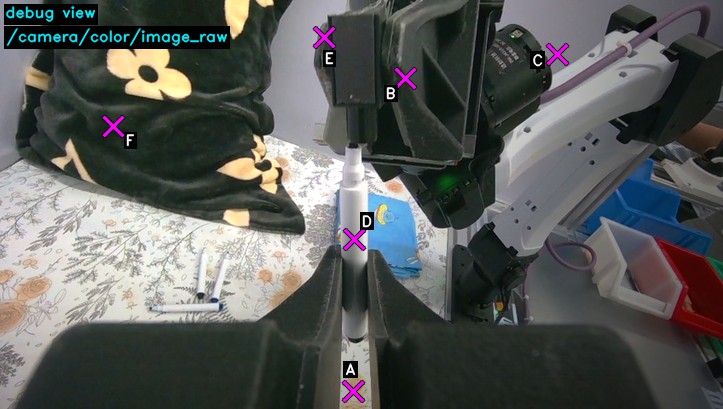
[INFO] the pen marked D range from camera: 12 cm
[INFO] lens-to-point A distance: 45 cm
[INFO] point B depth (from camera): 10 cm
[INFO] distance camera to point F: 52 cm
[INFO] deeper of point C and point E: Point C
